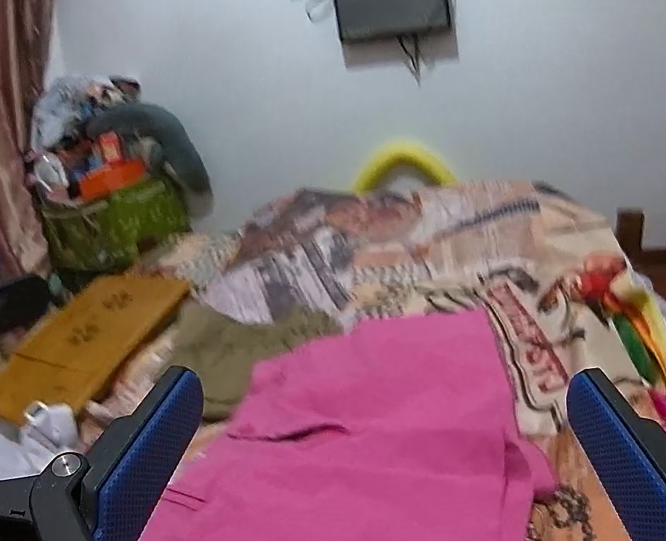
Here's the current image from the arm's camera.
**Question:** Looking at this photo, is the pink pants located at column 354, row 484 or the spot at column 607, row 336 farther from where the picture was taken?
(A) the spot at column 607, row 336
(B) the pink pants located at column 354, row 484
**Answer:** (A)

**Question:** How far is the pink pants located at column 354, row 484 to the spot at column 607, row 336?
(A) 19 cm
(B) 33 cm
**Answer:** (B)

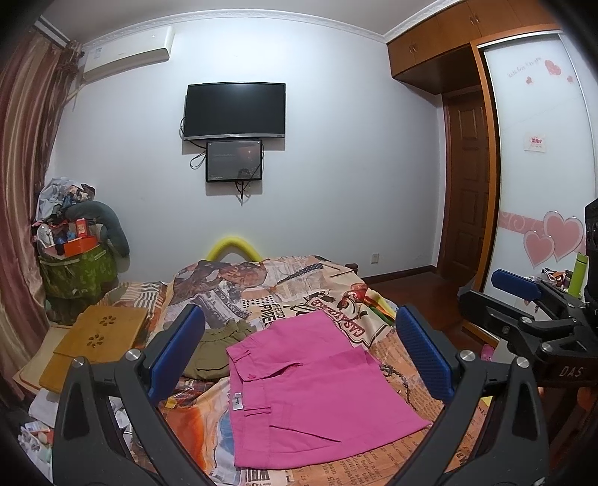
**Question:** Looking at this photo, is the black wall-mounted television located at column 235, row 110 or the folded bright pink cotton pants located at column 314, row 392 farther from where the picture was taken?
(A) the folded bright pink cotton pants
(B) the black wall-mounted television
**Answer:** (B)

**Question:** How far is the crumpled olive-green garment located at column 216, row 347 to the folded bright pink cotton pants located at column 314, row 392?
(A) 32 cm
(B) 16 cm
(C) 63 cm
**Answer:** (A)

